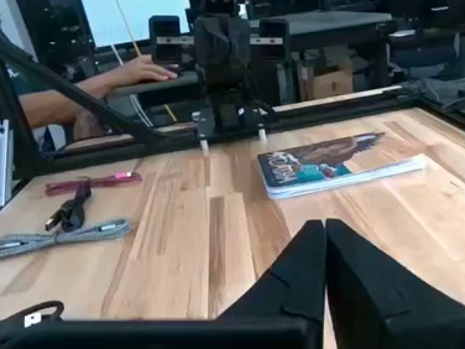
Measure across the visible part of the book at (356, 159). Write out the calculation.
Actual span ≈ 24.0 cm
Edges: (263, 178), (421, 146)
Apparent span = √((421 − 263)² + (178 − 146)²) = 161 px
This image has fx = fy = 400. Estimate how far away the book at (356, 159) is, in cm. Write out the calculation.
Distance from the camera = focal length × actual span ÷ apparent span = 400 × 24.0 ÷ 161 = 59.6 cm
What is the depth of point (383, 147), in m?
0.602
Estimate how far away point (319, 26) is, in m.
1.132
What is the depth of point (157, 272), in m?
0.399
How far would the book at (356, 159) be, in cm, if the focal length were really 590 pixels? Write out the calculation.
Distance from the camera = focal length × actual span ÷ apparent span = 590 × 24.0 ÷ 161 = 88.0 cm
